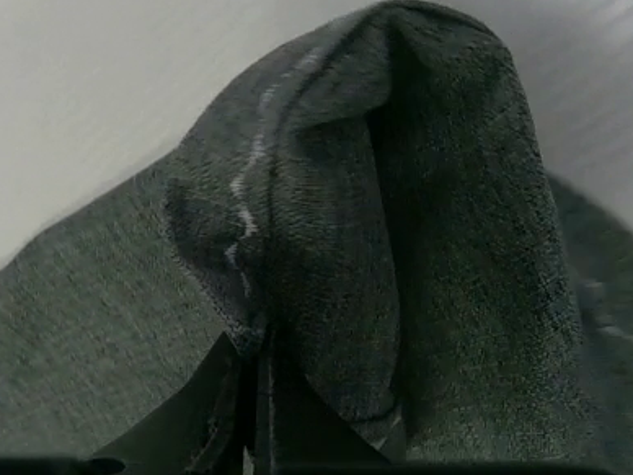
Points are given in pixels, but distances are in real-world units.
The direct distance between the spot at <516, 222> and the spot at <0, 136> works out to 0.18 metres.
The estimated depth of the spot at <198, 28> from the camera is 0.20 metres.
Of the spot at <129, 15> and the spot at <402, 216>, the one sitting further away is the spot at <129, 15>.
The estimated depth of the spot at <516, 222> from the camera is 0.16 metres.
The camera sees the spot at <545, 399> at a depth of 0.17 metres.
